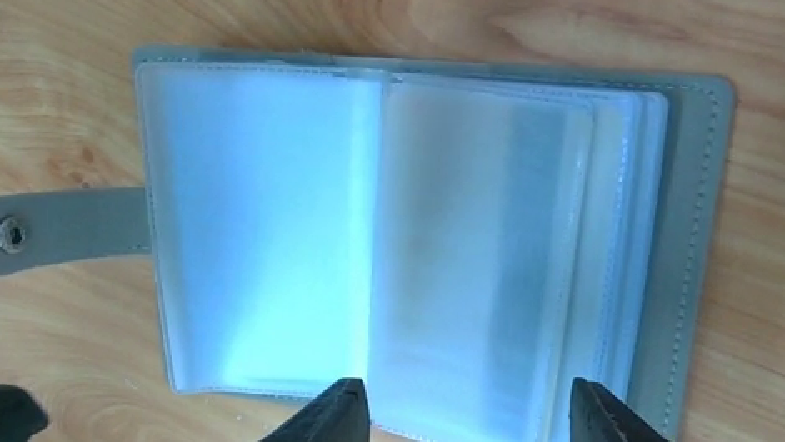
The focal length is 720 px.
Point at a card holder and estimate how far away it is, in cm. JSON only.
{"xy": [429, 227], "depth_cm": 17.9}
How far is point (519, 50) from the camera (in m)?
0.177
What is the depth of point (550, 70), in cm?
17.5
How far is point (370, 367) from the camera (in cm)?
20.0
